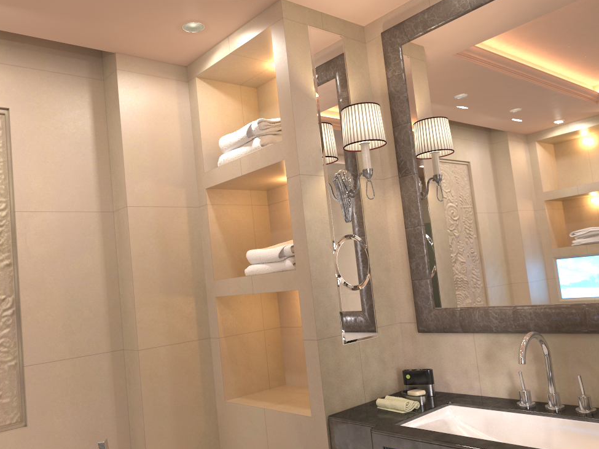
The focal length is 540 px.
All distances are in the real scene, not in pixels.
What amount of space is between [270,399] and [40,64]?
1827mm

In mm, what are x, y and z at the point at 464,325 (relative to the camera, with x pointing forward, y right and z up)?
(2105, 638, -389)

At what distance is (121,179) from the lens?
248 centimetres

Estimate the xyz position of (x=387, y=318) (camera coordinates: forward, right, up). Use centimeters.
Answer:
(234, 38, -40)

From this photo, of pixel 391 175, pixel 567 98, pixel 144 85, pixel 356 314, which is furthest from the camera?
pixel 144 85

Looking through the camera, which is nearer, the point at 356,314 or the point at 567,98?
the point at 567,98

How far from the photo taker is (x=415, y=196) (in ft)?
7.47

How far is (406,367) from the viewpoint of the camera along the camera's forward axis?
236 centimetres

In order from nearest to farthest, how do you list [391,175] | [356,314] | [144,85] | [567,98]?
[567,98], [356,314], [391,175], [144,85]

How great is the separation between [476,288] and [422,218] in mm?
364

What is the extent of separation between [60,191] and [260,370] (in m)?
1.26

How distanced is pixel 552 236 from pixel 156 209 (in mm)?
1673

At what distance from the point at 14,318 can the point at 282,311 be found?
1226mm

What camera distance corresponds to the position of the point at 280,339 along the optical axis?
280 cm

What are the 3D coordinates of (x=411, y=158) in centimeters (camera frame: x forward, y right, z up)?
(229, 47, 28)

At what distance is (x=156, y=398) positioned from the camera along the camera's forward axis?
7.88ft

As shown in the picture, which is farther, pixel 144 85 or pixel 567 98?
pixel 144 85

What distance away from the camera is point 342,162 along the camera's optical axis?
2.29 m

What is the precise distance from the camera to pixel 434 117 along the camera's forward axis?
2223 millimetres

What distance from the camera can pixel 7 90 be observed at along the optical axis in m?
2.32

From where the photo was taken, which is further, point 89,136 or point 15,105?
point 89,136

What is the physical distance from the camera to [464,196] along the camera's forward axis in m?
2.12

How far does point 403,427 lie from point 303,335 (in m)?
0.52
